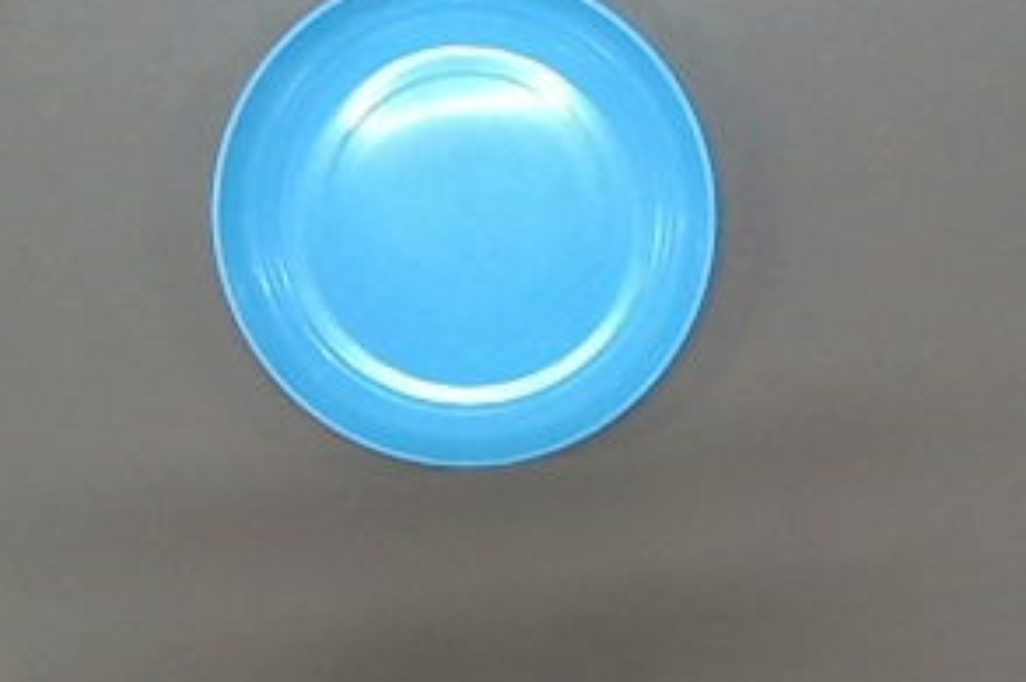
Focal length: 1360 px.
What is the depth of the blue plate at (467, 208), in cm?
53.5
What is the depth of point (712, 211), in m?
0.537
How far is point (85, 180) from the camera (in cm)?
54.8
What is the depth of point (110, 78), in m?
0.542
